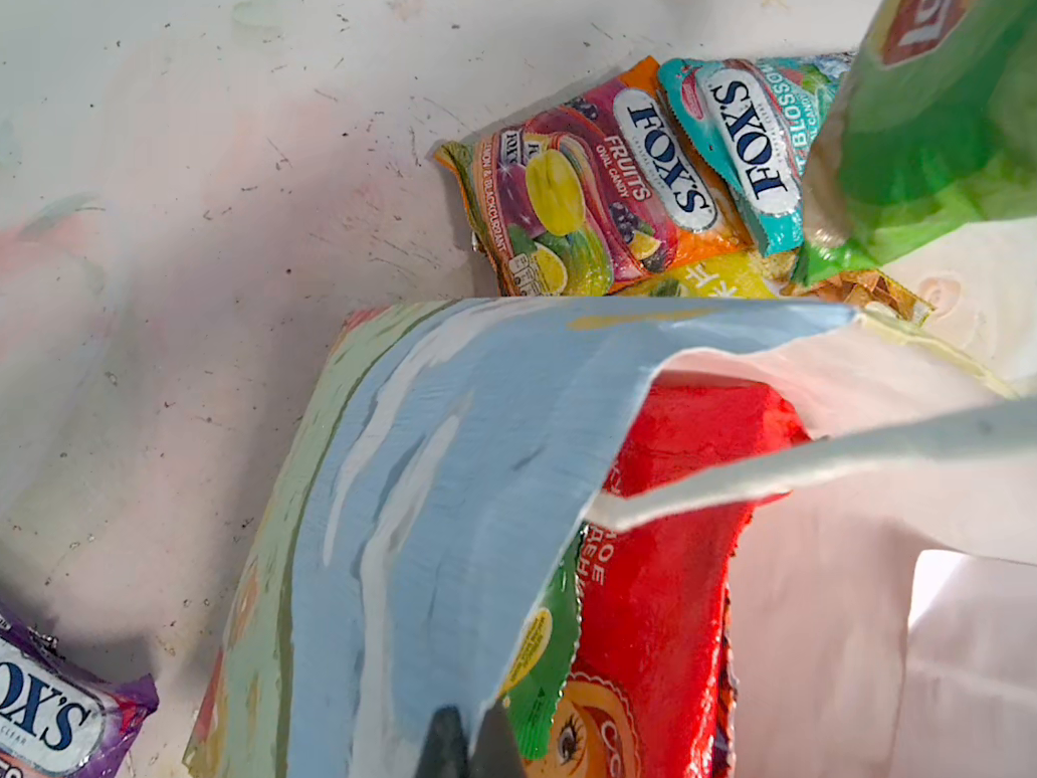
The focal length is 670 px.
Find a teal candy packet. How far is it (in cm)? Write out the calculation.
Location: (747, 106)
Opposite edges: (754, 61), (760, 253)
Span in the image = √((760 - 754)² + (253 - 61)²) = 192 px
Real span ≈ 11.2 cm
Depth = focal length × real span / span in the image = 670 × 11.2 / 192 = 39.1 cm
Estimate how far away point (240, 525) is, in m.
0.37
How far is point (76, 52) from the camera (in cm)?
44.7
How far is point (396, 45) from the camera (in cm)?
45.4
